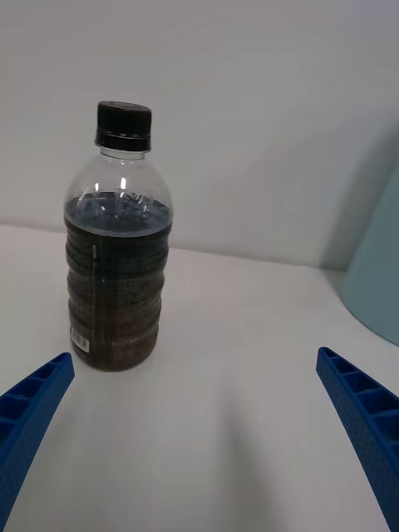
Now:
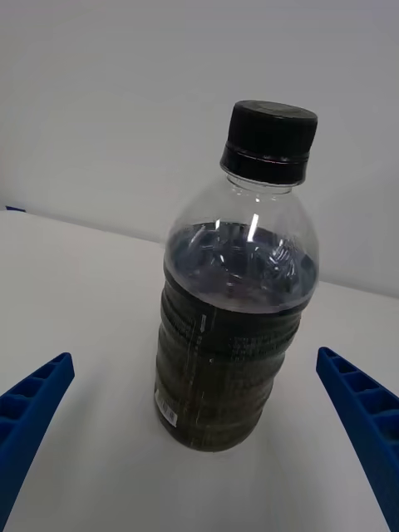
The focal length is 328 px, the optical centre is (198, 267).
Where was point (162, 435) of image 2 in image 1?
[80, 366]
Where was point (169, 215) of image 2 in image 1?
hidden
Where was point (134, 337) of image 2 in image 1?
[52, 303]
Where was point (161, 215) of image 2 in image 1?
hidden
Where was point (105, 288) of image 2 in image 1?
[22, 270]
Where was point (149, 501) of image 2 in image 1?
[71, 406]
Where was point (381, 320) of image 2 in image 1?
[257, 277]
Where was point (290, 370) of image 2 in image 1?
[185, 315]
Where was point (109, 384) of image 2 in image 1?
[32, 337]
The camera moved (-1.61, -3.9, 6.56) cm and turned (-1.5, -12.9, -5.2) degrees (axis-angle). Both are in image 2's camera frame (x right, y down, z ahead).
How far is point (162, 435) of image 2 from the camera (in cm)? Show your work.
Same point in image 1: (80, 366)
Lens distortion: small
Without the rotation = (80, 366) rotated by (1.5, 12.9, 5.2) degrees = (151, 344)
Parallax in y = 344 - 435 = -91 px
Pixels from centre = 344 - 267 = 77 px
Depth = (focal length * move down - pixels from centre * move ahead) / parallax = (328 * (-3.9) - 77 * 6.56) / (-91) = (-1279.2 - 505.12) / (-91) = -1784.32 / (-91) = 19.6 cm
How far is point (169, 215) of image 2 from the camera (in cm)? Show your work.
Same point in image 1: hidden, so can't triangulate
Depth ~ 35.5 cm
